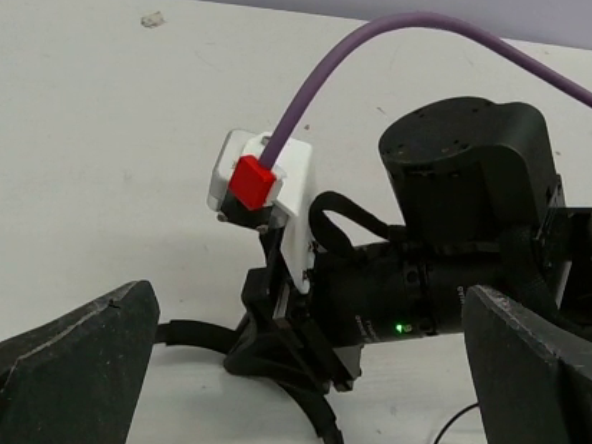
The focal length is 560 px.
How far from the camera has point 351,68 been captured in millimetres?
638

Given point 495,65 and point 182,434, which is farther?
point 495,65

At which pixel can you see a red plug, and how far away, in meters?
[252,182], 0.257 meters

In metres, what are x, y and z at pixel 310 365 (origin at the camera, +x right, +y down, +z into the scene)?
(0.009, 0.083, 0.322)

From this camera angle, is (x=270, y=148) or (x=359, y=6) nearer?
(x=270, y=148)

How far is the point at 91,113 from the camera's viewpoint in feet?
1.720

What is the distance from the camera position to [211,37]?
0.626 metres

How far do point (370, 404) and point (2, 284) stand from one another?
0.900 ft

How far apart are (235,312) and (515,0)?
1.835ft

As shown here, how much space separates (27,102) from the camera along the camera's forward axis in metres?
0.519

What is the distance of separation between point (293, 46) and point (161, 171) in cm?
24.2

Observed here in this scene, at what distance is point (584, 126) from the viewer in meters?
0.652

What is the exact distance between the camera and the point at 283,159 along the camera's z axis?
27.7 centimetres

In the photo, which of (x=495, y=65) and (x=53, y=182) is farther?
(x=495, y=65)

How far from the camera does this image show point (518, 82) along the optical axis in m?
0.684

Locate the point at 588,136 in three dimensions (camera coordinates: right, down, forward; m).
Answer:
(0.343, -0.100, 0.641)

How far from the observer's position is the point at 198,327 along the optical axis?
395 mm

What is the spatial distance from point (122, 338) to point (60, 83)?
0.476m
